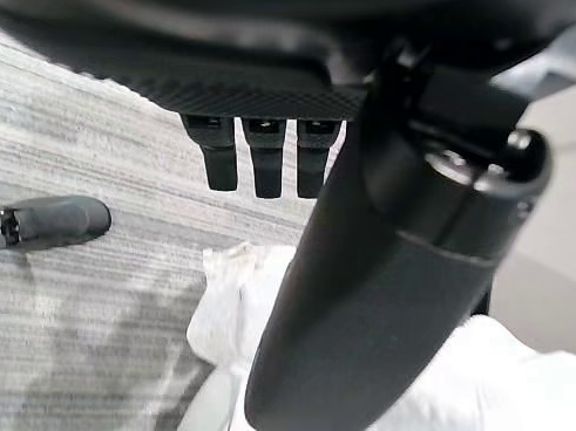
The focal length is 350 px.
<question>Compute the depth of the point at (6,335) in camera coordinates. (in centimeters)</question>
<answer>Looks like 49.3 centimeters.</answer>
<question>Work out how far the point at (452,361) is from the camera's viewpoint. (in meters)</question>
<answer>I'd estimate 0.194 meters.</answer>
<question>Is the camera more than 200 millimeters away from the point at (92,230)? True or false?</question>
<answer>true</answer>
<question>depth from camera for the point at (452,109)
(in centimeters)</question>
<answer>The camera is 4.6 centimeters from the point at (452,109).</answer>
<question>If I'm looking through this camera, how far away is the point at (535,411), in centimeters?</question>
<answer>Depth: 17.4 centimeters.</answer>
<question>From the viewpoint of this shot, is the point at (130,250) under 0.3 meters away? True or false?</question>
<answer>false</answer>
